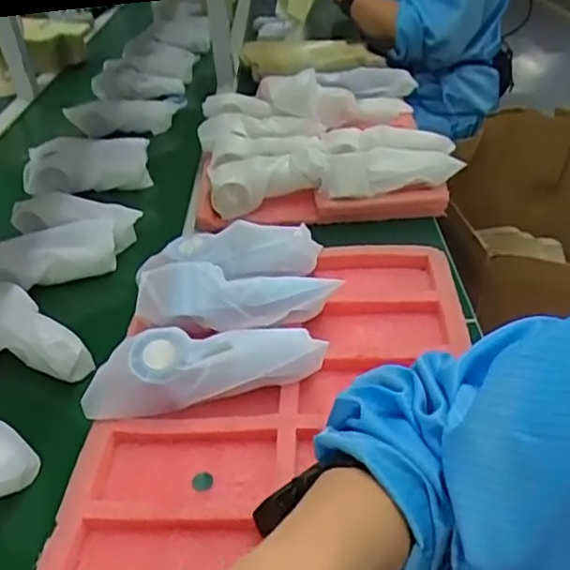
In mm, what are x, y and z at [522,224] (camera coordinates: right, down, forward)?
(580, -148, 1480)

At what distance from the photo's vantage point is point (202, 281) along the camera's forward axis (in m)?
0.58

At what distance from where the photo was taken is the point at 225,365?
0.50 meters

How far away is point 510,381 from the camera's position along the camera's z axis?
1.037 feet

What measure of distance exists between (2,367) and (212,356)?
262 mm

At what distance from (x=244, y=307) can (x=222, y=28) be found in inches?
31.93

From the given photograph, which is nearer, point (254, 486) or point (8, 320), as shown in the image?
point (254, 486)

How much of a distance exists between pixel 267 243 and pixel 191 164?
429 millimetres

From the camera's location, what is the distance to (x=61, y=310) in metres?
0.73

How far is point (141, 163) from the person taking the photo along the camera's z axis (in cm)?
88.6

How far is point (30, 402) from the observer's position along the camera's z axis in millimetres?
619

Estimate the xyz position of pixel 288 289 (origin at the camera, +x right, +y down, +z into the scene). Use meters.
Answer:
(0.003, 0.004, 0.578)

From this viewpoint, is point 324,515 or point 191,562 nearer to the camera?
point 324,515

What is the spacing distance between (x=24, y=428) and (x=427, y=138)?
58.8 cm

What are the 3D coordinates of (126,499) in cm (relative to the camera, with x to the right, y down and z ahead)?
(-12.0, 16.2, 45.8)

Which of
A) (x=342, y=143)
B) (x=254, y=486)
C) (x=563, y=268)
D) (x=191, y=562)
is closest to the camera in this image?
(x=191, y=562)

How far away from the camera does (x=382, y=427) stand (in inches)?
14.43

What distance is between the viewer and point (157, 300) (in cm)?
58.4

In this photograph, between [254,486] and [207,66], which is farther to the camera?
[207,66]

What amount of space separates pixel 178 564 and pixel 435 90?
1.18 m

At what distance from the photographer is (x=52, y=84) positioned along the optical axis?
1383 millimetres

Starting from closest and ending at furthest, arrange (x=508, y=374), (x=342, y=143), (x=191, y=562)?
(x=508, y=374) < (x=191, y=562) < (x=342, y=143)

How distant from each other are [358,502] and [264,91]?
0.87 meters
